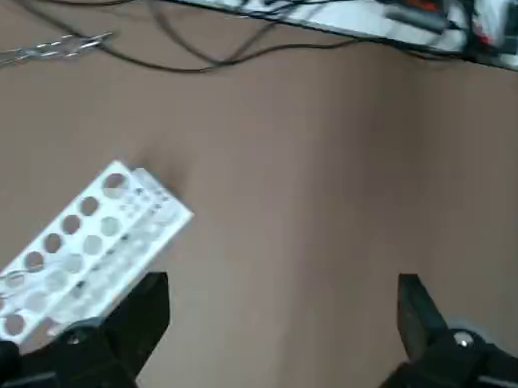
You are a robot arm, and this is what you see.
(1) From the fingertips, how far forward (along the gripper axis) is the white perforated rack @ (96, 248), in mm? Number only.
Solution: 269
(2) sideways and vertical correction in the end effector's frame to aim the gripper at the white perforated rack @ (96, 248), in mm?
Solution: left: 235; down: 93
